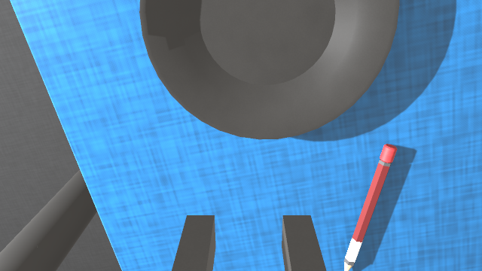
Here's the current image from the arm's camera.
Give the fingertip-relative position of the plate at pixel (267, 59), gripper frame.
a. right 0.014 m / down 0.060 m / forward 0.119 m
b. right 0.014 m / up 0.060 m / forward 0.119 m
b
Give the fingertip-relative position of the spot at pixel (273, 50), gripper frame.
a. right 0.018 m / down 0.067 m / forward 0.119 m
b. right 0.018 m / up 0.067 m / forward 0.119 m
b
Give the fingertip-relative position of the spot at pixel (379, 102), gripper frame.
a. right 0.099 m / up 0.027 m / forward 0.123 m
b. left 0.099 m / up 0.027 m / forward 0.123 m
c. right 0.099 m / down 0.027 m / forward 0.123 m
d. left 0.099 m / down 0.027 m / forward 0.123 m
a
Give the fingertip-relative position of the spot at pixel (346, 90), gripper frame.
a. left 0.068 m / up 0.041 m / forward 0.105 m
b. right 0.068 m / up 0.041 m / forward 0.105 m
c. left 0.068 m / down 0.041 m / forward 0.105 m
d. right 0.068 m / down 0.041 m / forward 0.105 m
b
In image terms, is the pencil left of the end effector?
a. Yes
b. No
b
